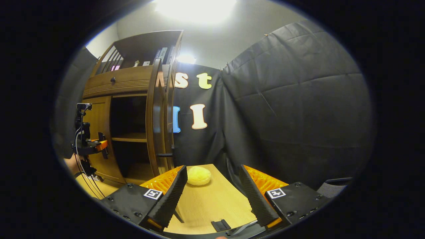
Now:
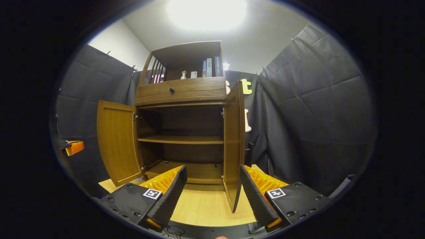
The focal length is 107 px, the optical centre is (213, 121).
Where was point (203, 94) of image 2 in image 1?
[142, 84]
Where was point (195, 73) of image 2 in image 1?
[147, 63]
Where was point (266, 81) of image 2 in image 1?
[228, 76]
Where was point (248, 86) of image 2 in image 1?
[208, 80]
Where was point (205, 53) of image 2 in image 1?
[162, 42]
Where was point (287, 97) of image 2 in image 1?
[247, 92]
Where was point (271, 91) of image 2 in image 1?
[231, 87]
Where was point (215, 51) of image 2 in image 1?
[173, 40]
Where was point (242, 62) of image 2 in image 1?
[206, 56]
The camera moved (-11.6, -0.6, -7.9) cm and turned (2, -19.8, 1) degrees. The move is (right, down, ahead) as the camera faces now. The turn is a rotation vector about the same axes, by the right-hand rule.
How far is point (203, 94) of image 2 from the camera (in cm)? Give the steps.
Match in image 1: (142, 84)
Lens distortion: too large to triangulate
Depth by eye ~ 52.7 cm
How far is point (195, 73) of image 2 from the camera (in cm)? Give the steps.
Match in image 1: (147, 63)
Lens distortion: too large to triangulate
Depth by eye ~ 78.1 cm
